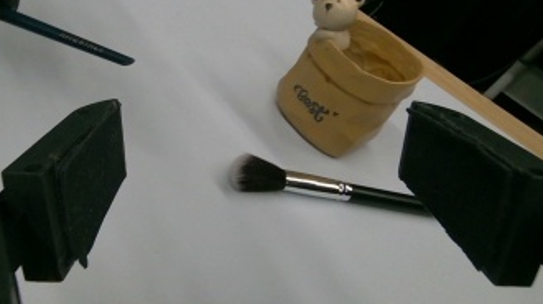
The camera is separated from the black makeup brush at pixel (257, 176) by 8.6 inches.
The camera is separated from the small white bear at pixel (338, 5) by 8.7 inches.
The camera is separated from the tan cup at pixel (344, 87) by 9.0 inches.
The width of the tan cup at pixel (344, 87) is 2.8 inches.
The estimate for the length of the tan cup at pixel (344, 87) is 3.9 inches.
Between the black makeup brush at pixel (257, 176) and the small white bear at pixel (338, 5), the distance is 4.6 inches.
